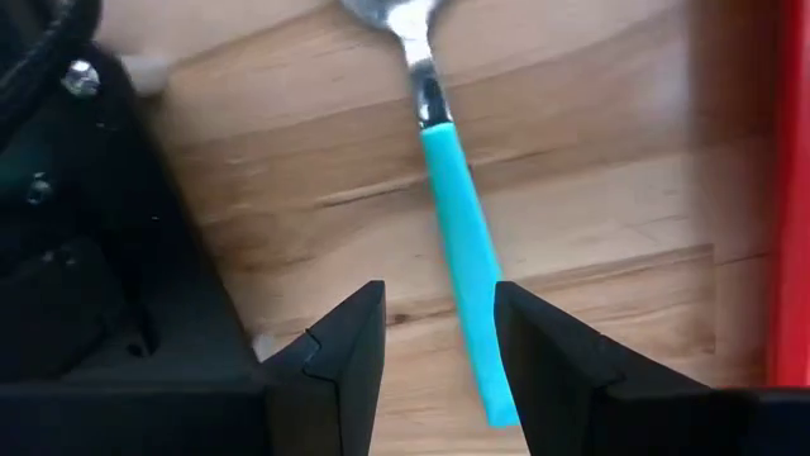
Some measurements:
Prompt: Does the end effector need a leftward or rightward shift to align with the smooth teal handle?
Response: right

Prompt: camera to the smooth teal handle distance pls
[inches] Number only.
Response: 5.5

